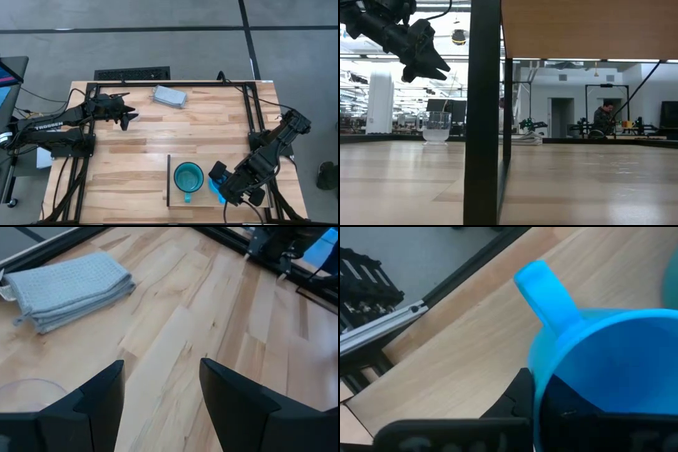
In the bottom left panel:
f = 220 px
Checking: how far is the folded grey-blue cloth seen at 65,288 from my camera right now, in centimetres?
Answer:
33.2 cm.
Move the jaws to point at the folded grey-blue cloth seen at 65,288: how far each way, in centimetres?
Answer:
12.4 cm left and 0.1 cm up.
